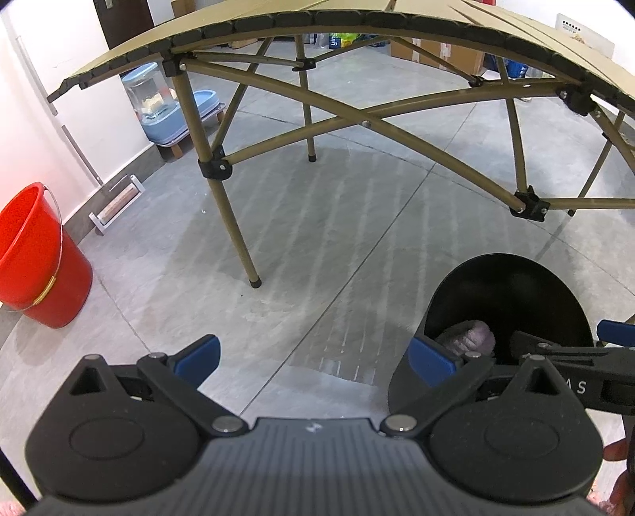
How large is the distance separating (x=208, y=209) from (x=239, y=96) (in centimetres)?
42.9

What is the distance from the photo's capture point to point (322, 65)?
136.2 centimetres

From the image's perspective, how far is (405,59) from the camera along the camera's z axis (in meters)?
1.378

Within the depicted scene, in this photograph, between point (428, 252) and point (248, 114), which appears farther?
point (248, 114)

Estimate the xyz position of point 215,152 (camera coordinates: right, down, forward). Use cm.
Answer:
(-13.4, -15.0, 36.3)

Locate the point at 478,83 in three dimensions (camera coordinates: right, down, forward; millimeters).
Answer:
(347, -387, 474)

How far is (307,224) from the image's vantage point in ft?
2.298

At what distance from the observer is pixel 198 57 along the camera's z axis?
0.247m

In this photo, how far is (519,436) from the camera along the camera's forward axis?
0.149ft

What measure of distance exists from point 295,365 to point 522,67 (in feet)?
6.626

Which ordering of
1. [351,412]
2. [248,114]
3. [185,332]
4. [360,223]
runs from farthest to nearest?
[248,114] → [360,223] → [185,332] → [351,412]

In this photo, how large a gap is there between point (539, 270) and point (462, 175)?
0.147m

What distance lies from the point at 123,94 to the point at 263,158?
0.521 metres

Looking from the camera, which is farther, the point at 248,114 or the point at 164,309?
the point at 248,114

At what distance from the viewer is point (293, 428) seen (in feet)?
0.190

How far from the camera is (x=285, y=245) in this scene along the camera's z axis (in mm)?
673

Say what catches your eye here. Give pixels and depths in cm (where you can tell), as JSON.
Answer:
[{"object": "blue tub", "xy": [174, 115], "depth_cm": 84.7}, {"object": "plush roll", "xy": [470, 335], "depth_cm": 37.7}, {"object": "grey tiled floor", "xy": [317, 237], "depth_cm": 67.7}, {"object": "red bucket", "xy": [38, 258]}, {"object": "folding table", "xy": [357, 24], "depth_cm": 14.1}]

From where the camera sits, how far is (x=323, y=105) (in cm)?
24.9
